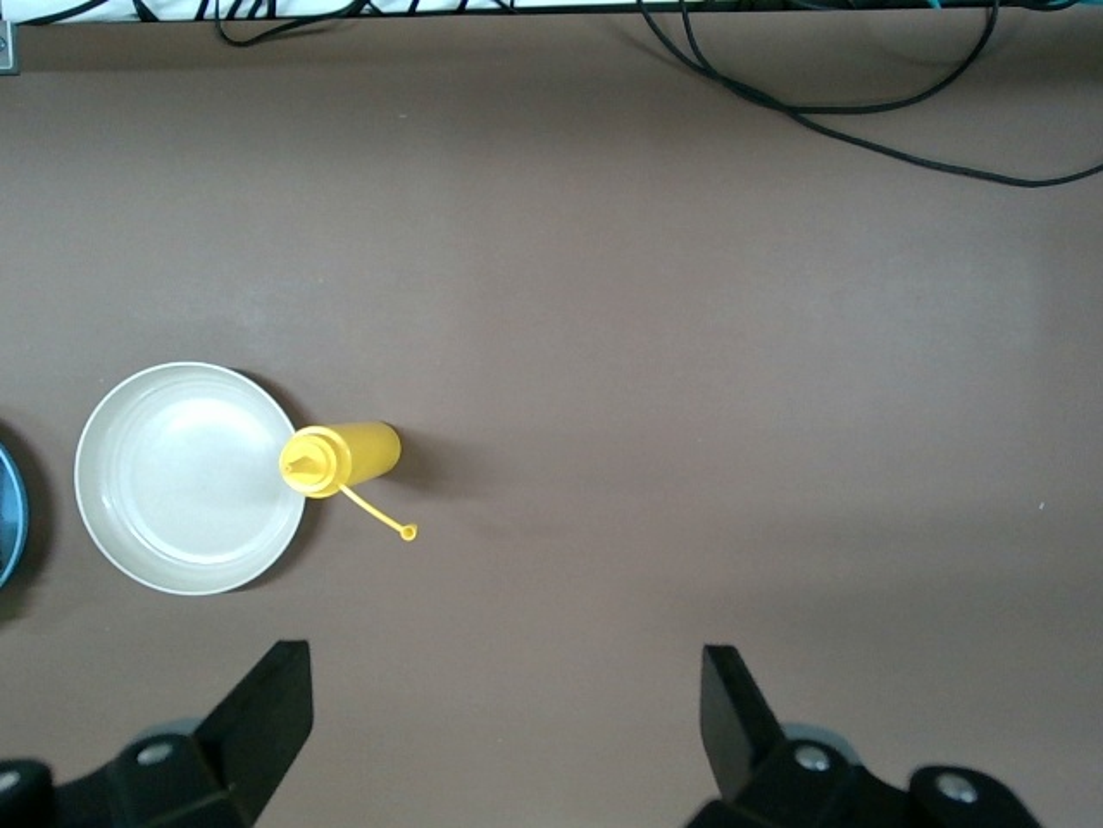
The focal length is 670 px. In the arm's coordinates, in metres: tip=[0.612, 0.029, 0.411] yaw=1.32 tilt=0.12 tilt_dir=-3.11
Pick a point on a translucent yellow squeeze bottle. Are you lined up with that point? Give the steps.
Translucent yellow squeeze bottle: at (323, 457)
Spot straight below the gripper: (555, 484)
Gap right in the picture: about -0.145 m
Gap up in the picture: about 0.034 m
Picture right, in the arm's axes = (cos(yaw), sin(yaw)) = (cos(1.32), sin(1.32)) = (0.248, 0.969)
Picture up, in the arm's axes = (-sin(yaw), cos(yaw)) = (-0.969, 0.248)
Move = gap right * picture right + gap up * picture up = -0.145 * (0.248, 0.969) + 0.034 * (-0.969, 0.248) = (-0.069, -0.132) m
New position = tip + move = (0.612, 0.029) + (-0.069, -0.132) = (0.543, -0.103) m
Length of the move = sqrt((-0.069)^2 + (-0.132)^2) = 0.149 m
Lined up (within 0.02 m)? 0.149 >= 0.02, so no
